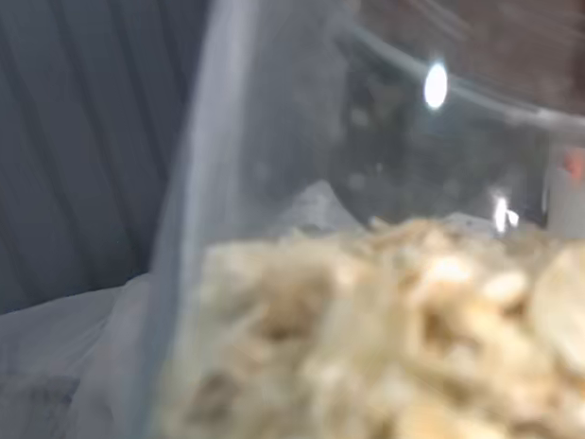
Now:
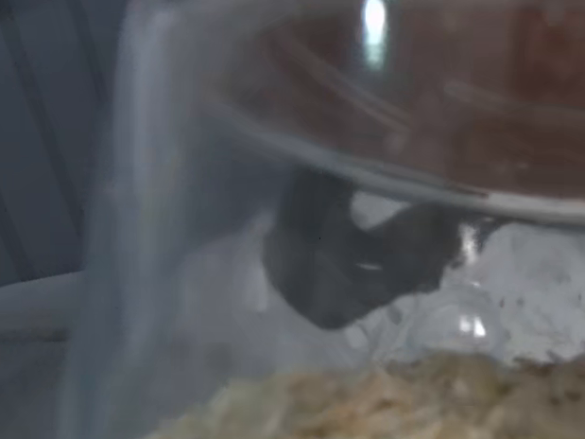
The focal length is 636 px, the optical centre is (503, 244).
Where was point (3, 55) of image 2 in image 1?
out of view
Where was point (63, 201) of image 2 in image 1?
out of view
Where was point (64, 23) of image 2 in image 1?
out of view
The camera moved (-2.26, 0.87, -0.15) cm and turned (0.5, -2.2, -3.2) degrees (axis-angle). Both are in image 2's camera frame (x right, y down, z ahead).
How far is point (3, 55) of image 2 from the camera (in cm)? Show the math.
Match in image 1: out of view, so can't triangulate
Depth ≈ 47.9 cm
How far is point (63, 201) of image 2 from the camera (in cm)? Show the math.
Match in image 1: out of view, so can't triangulate
Depth ≈ 55.5 cm
